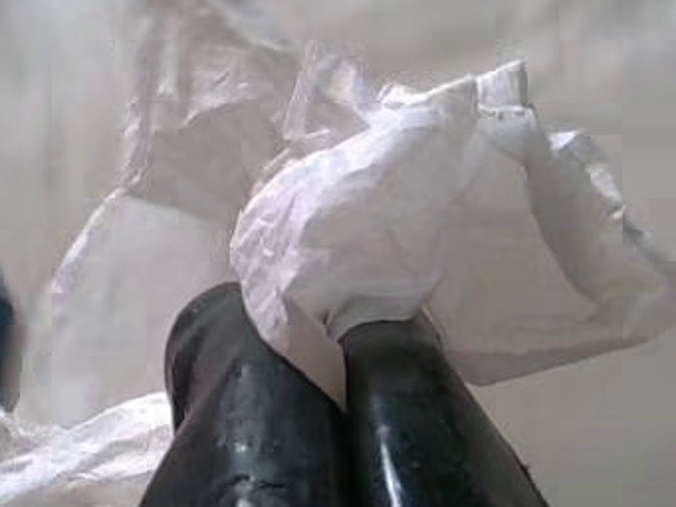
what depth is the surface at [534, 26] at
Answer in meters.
0.312 meters
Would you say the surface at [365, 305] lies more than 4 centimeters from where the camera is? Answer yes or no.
yes
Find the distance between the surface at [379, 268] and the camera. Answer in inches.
3.1 inches
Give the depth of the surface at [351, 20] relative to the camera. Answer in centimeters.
32.7 centimeters
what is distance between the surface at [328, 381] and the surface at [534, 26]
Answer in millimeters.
273 millimeters
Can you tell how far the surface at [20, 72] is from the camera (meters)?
0.335 meters
